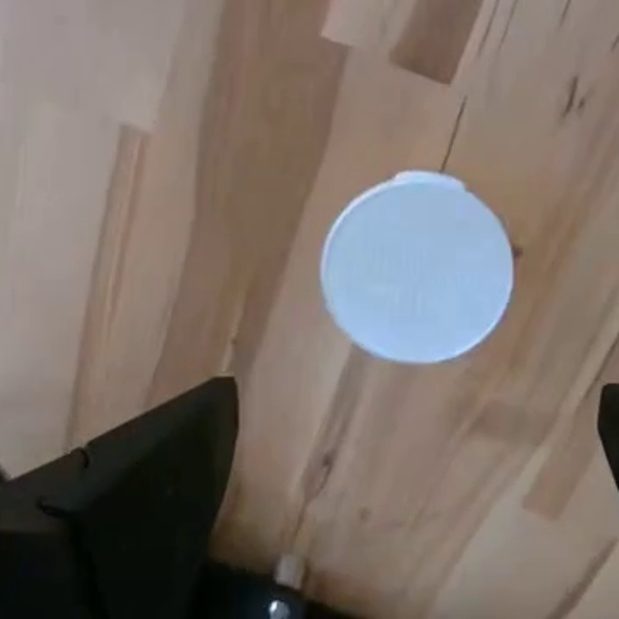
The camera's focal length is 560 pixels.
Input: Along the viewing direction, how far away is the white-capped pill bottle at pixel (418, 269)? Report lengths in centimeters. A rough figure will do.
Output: 13cm
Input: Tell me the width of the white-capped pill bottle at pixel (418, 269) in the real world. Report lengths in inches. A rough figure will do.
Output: 2in
